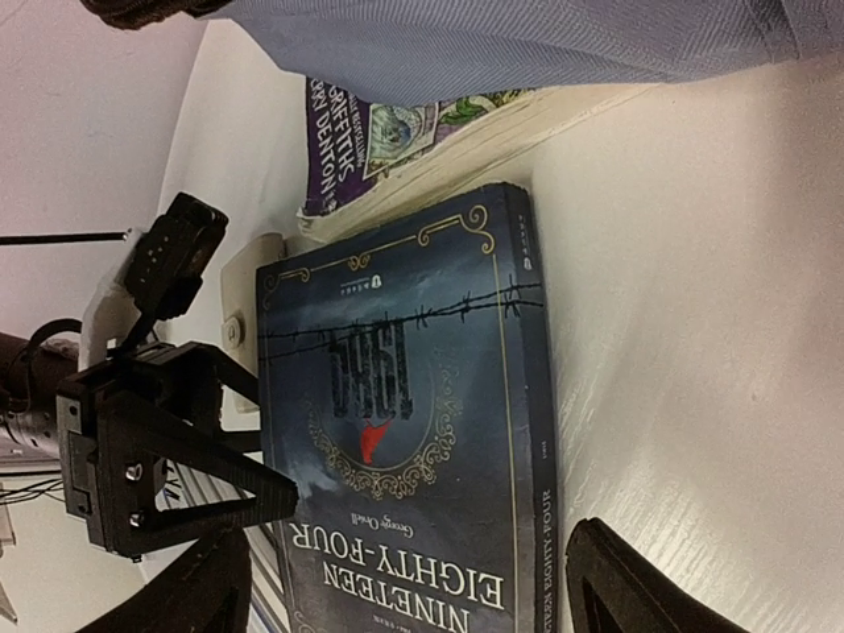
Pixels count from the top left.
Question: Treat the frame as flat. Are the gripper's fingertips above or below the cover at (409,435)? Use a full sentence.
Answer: The gripper's fingertips appear below the cover at (409,435) in the frame.

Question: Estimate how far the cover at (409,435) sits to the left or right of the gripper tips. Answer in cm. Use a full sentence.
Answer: To line the gripper up with the cover, it needs to move 0.3 cm left.

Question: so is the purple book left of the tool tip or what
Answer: Yes.

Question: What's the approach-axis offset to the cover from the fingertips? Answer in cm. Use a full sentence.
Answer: To be level with the cover, the gripper must still advance 7.0 cm.

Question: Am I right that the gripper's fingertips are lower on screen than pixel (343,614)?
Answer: No.

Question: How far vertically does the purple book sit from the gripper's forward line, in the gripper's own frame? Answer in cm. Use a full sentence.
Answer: Measured in the wrist cam image, the purple book's vertical distance from the end effector's aim line is 7.4 cm up.

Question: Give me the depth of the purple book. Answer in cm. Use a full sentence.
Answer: The purple book lies at roughly 18.3 cm from the camera.

